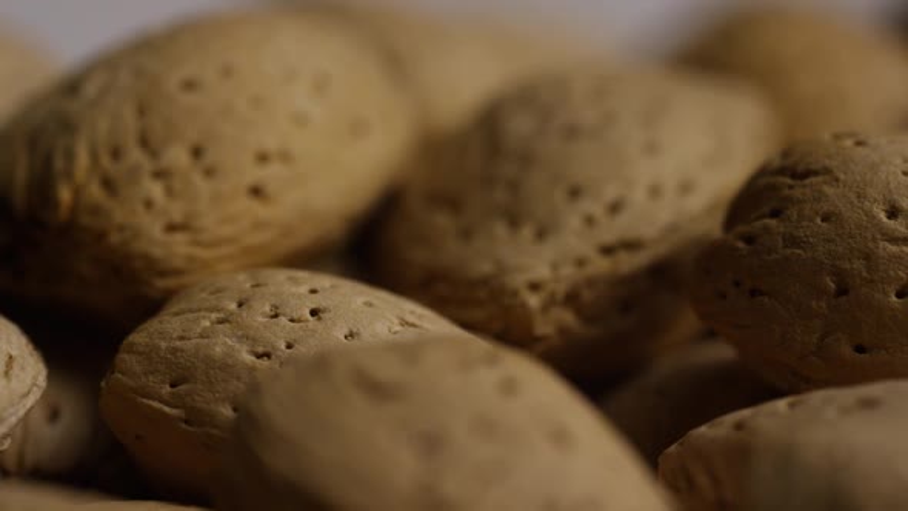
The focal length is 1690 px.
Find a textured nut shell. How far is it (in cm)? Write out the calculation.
Position in the image: (577, 213)
Edges: (405, 293), (768, 114)
Span in the image = sqrt((768 - 405)^2 + (293 - 114)^2) = 405 px
Real span ≈ 3.0 cm
Depth = focal length * real span / span in the image = 1690 * 3.0 / 405 = 12.5 cm
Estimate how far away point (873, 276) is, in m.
0.10
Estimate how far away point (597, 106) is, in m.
0.13
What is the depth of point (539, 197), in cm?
12.5
